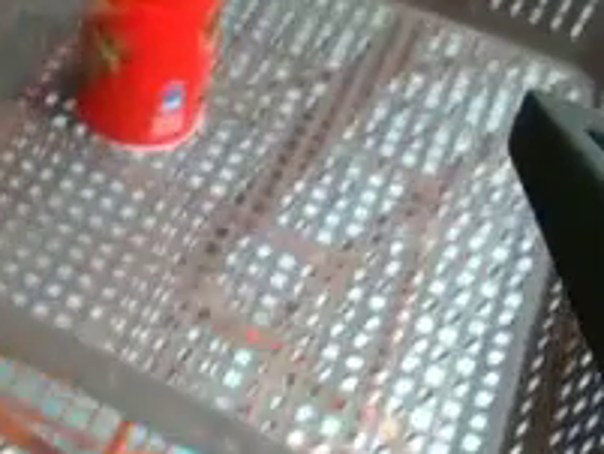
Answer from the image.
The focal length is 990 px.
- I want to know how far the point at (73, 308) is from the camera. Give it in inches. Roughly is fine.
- About 17in.
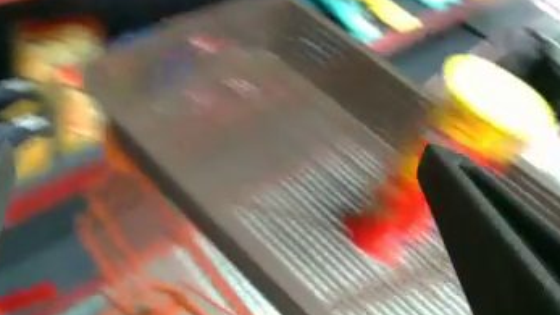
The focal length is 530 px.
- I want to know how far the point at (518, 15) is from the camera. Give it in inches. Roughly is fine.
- About 83in.
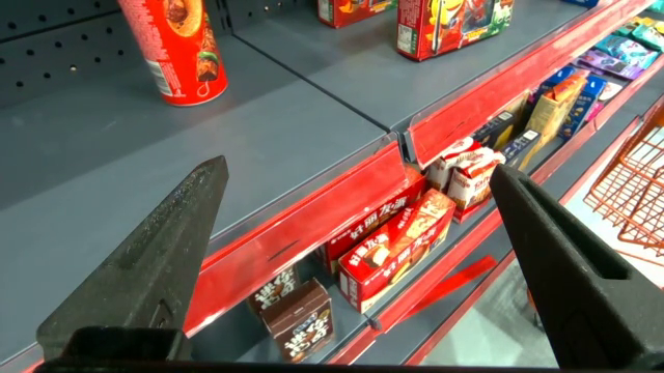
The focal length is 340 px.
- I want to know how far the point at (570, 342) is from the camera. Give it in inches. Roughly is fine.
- About 3in.
